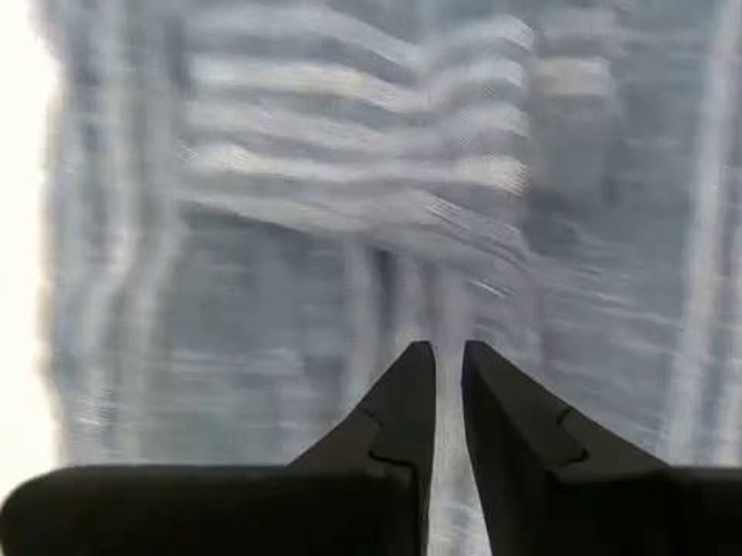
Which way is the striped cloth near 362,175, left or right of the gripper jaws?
Left
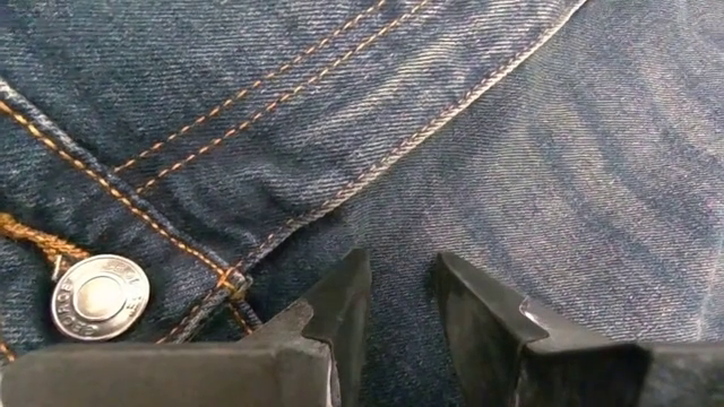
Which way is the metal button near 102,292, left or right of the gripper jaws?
Left
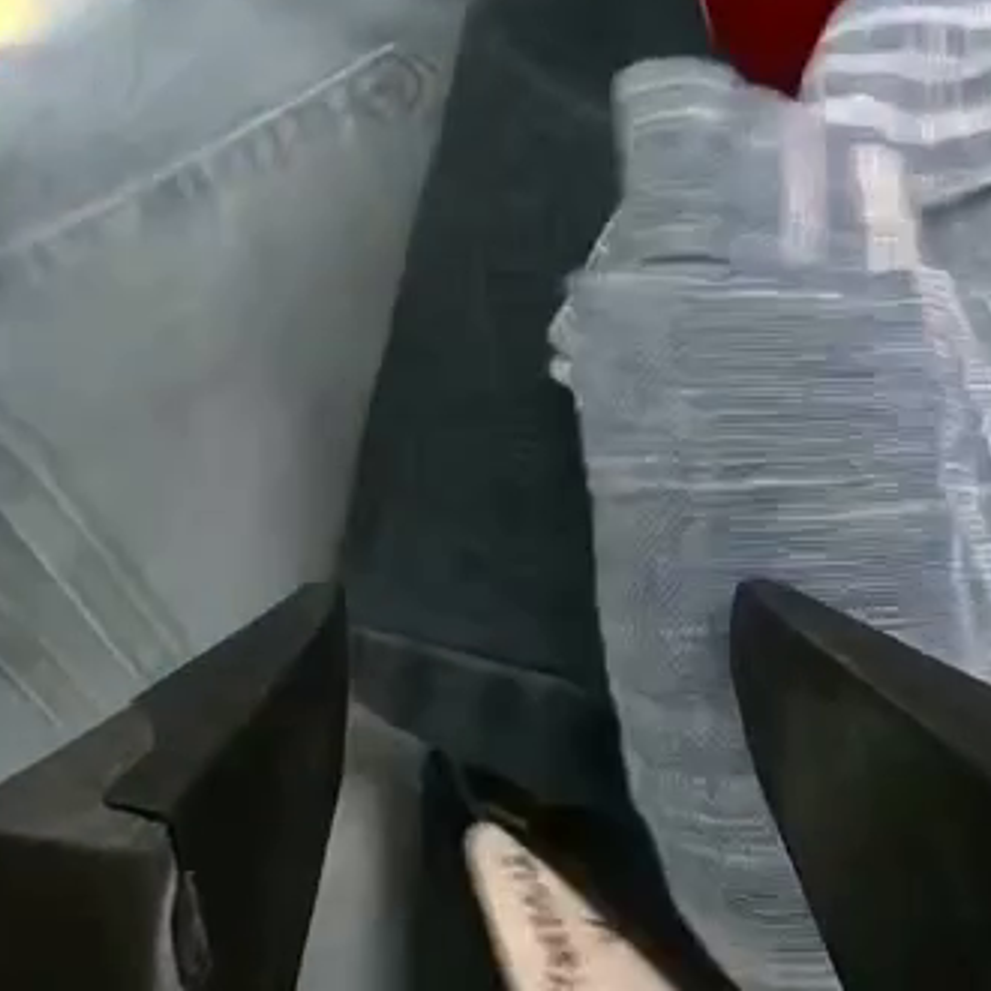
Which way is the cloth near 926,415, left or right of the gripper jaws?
Right
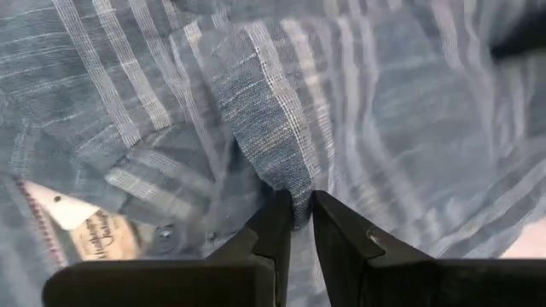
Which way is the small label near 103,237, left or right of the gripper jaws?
Left
